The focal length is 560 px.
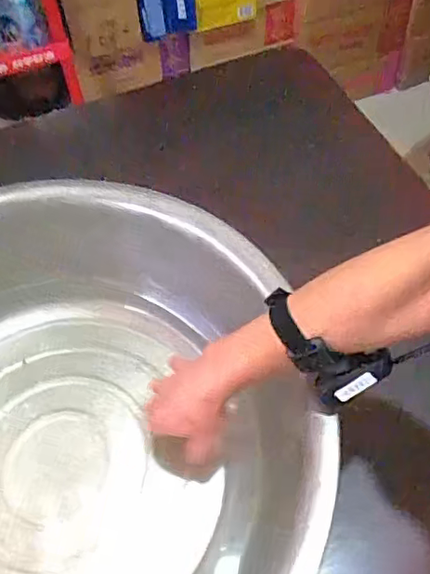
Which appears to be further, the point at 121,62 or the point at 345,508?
the point at 121,62

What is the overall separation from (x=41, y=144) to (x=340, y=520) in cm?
145.7

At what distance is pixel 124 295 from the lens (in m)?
0.78

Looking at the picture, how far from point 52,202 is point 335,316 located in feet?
1.42

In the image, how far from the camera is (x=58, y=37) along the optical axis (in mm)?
1552

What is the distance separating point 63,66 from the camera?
63.26 inches

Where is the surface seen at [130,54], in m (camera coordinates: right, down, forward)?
(-0.271, -0.743, 1.796)

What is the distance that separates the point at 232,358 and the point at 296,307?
0.270ft

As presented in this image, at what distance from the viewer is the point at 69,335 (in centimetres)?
77.7

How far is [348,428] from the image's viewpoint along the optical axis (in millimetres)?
673

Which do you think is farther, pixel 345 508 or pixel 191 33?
pixel 191 33

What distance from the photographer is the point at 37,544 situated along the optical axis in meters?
0.63

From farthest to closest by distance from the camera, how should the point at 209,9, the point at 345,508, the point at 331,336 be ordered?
1. the point at 209,9
2. the point at 345,508
3. the point at 331,336

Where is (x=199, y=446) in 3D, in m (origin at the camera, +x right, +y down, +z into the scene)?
(-0.016, 0.165, 0.580)

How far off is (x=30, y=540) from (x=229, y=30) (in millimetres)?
1595

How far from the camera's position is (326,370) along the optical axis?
1.590 feet

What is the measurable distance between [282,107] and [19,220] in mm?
805

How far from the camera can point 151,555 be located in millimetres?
629

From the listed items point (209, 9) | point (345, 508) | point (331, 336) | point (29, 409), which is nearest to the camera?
point (331, 336)

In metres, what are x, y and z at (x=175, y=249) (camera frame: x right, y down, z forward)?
(-0.050, -0.047, 0.704)

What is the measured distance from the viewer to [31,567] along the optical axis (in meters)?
0.61

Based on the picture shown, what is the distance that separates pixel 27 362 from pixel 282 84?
78.9cm

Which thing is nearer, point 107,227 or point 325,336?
point 325,336
